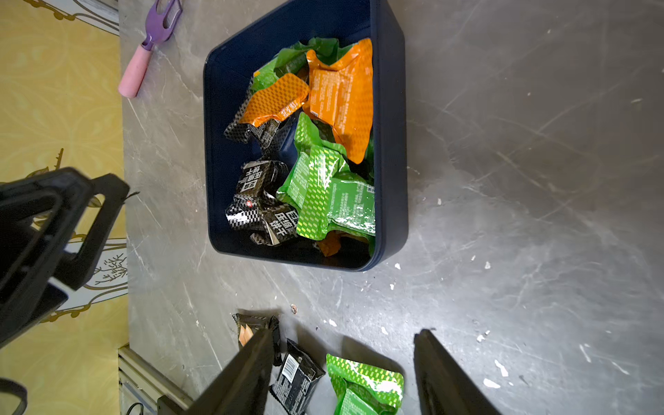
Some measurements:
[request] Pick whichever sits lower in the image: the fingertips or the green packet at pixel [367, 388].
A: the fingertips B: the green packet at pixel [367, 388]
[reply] B
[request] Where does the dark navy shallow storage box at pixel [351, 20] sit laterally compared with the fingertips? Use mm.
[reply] right by 9 mm
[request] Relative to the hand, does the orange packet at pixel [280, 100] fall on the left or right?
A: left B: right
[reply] A
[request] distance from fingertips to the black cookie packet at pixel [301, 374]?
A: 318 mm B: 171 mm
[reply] B
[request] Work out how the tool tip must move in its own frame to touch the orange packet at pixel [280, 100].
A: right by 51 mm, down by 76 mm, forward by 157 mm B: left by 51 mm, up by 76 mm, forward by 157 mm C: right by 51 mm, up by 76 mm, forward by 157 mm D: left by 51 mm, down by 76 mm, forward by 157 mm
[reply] B
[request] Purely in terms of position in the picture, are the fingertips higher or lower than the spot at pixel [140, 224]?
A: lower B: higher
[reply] A
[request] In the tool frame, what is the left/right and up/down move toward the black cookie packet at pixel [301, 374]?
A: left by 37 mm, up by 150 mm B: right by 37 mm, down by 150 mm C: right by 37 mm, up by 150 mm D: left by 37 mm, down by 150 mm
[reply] D
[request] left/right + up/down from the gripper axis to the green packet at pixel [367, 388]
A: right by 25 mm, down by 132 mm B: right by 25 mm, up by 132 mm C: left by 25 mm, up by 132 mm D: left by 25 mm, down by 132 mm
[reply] A
